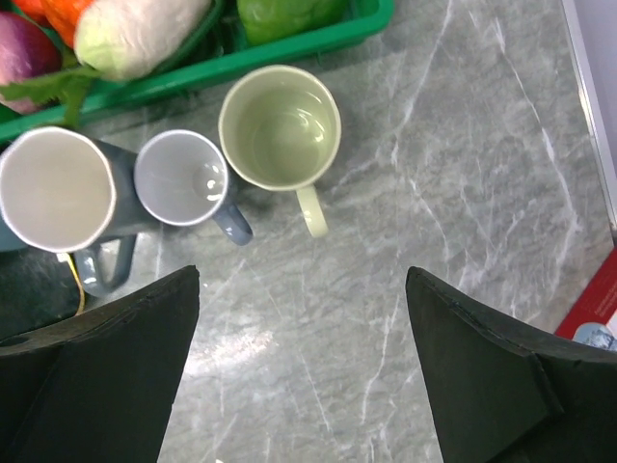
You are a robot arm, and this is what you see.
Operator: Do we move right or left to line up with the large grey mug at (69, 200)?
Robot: Left.
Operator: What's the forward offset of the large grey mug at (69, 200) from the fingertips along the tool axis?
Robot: Approx. 10.6 cm.
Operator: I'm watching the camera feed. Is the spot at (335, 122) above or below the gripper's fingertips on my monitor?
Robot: Above.
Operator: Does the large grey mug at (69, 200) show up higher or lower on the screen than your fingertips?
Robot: Higher.
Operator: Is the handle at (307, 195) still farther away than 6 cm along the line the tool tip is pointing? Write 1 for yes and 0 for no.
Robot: 1
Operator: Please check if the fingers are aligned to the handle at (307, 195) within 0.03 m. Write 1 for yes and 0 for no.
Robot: 0
